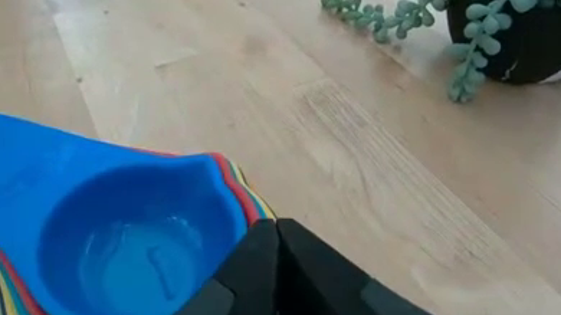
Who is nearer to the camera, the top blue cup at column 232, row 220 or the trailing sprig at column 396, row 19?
the top blue cup
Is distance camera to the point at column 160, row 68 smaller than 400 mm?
yes
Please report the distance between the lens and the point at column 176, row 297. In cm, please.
roughly 11.6 cm
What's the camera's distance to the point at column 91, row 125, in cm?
roughly 23.6 cm
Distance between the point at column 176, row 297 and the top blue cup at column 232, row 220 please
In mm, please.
roughly 24 mm
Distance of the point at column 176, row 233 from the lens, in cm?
roughly 12.7 cm
